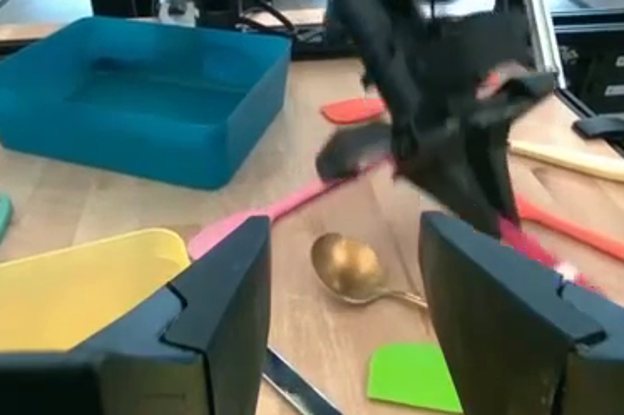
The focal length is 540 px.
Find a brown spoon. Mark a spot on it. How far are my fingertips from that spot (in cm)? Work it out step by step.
Where the fingertips would meet: pixel (341, 232), depth ≈ 11.0 cm
Brown spoon: pixel (350, 273), depth ≈ 34.8 cm
Ahead = object depth - fingertip depth = 34.8 - 11.0 = 23.8 cm
Right of the fingertips ≈ 2.8 cm
Down from the fingertips ≈ 6.8 cm
Total distance = √(ahead² + right² + down²) = √(23.8² + 2.8² + 6.8²) = 24.9 cm
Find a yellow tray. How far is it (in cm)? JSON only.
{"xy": [35, 302], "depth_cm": 30.7}
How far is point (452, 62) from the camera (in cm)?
32.1
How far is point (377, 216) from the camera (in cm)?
41.9
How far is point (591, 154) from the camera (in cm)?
48.7
